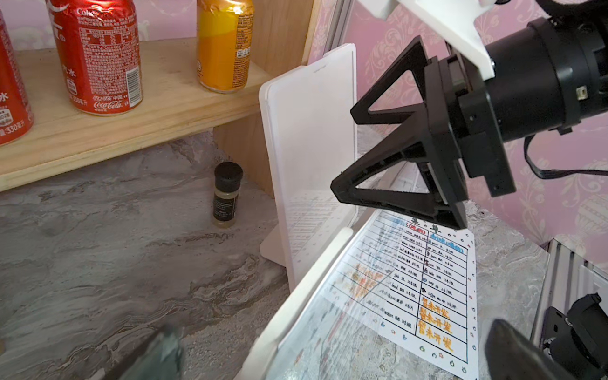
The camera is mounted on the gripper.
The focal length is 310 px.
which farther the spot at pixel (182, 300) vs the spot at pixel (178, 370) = The spot at pixel (182, 300)
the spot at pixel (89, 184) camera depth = 22 inches
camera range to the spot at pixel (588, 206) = 25 inches
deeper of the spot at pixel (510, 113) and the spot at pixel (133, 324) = The spot at pixel (133, 324)
